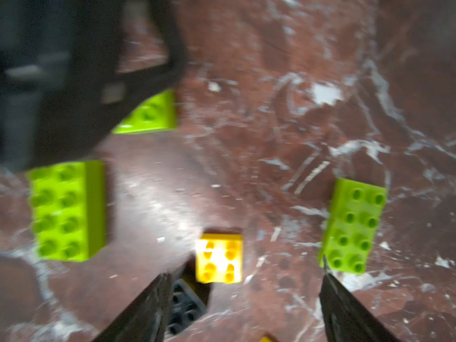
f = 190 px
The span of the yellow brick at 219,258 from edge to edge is 3 cm.
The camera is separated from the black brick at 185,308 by 14 cm.
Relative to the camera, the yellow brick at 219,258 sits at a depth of 14 cm.
